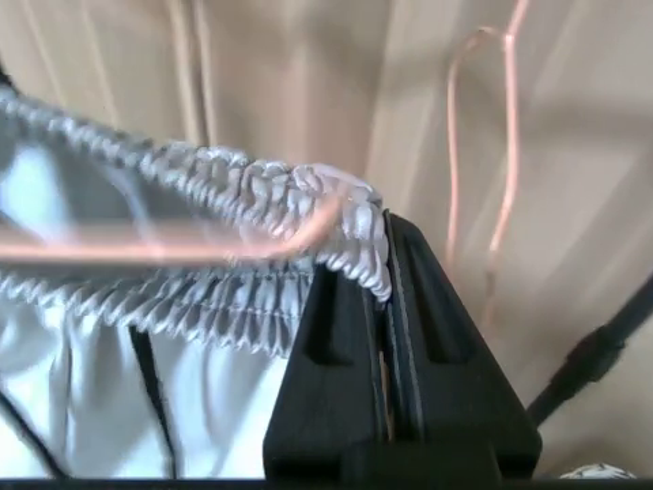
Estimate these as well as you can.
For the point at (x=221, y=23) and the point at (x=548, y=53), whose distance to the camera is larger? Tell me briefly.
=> Looks like the point at (x=221, y=23).
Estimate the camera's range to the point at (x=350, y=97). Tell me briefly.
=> Approximately 61.4 cm.
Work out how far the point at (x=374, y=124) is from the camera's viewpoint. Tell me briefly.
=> It's 62.6 cm away.
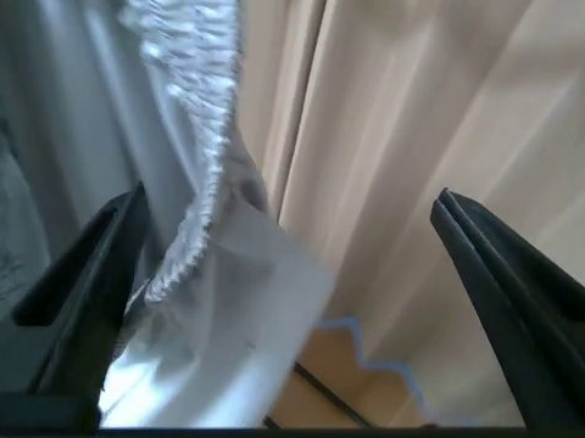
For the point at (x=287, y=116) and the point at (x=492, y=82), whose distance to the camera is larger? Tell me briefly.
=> Looks like the point at (x=287, y=116).
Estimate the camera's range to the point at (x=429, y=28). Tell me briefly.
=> Approximately 59.3 cm.
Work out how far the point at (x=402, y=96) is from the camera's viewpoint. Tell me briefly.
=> It's 67.9 cm away.
